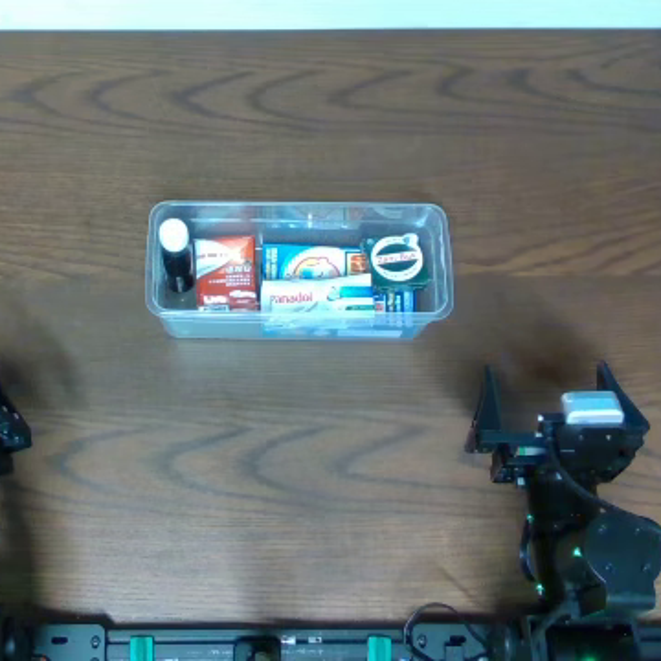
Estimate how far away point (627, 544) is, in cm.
59.2
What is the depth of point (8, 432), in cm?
70.9
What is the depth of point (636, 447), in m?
0.711
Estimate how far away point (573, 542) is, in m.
0.611
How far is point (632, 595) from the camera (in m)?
0.577
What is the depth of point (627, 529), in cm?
59.6
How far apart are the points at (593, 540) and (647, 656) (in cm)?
11.4
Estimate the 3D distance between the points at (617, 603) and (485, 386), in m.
0.217
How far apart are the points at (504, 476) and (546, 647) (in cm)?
14.6
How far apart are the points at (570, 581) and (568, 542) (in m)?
0.033
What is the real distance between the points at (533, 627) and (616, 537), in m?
0.114
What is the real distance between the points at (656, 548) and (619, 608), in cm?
5.1
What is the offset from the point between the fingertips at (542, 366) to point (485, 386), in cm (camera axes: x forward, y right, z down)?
-1.7, -5.7, 1.7
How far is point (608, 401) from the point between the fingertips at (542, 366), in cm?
6.3
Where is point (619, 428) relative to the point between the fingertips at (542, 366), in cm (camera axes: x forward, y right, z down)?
-4.8, 4.6, 5.1
